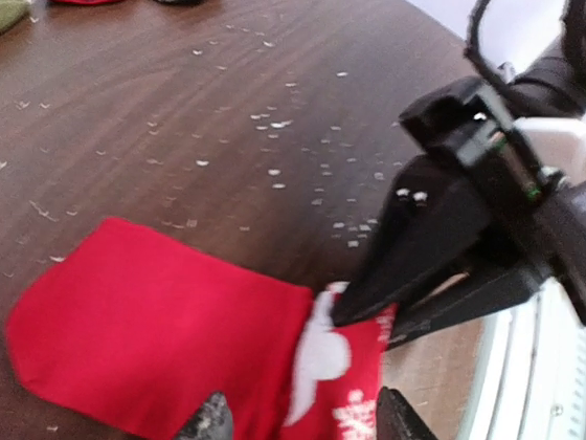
Give me the depth of the surface at <130, 13>.
Answer: 24.3cm
What depth does the camera see the surface at <180, 20> at?
Answer: 25.5cm
Depth check: which is nearer the camera, the surface at <432, 81> or the surface at <82, 25>?
Answer: The surface at <82, 25>
Of the surface at <268, 392> and the surface at <543, 342>, which sits deeper in the scene?
Answer: The surface at <543, 342>
How far into the scene is the surface at <372, 395>, counting from the camera?
Answer: 11.5cm
